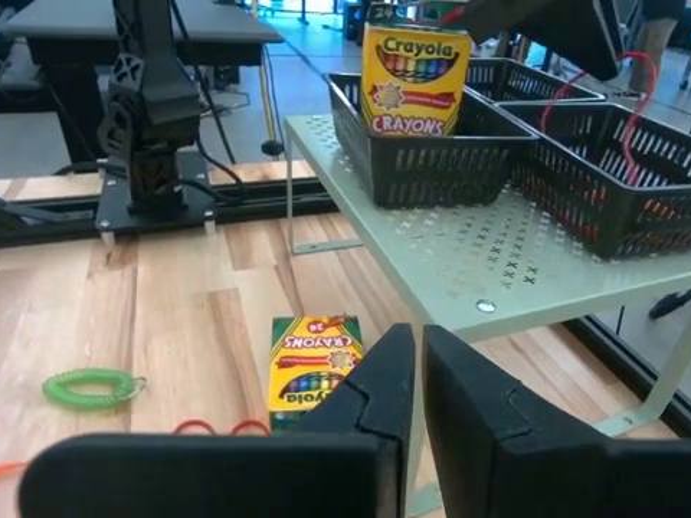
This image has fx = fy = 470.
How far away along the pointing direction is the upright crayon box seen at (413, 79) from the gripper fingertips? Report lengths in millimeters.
260 mm
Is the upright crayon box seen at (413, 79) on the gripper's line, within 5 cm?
no
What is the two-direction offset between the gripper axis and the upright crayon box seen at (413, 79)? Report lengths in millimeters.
13 mm to the right, then 61 mm up
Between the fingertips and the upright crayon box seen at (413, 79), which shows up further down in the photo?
the fingertips
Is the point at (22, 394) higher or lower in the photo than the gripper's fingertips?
lower
